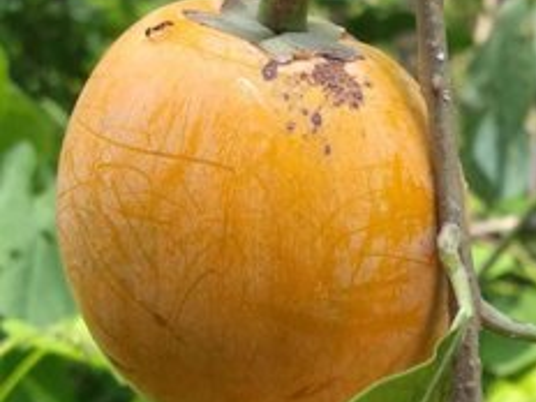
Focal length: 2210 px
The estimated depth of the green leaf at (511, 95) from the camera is 35.5 inches.
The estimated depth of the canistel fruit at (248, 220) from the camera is 17.2 inches.
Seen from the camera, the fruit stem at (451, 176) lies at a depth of 17.8 inches.
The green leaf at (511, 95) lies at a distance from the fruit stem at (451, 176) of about 18.0 inches.
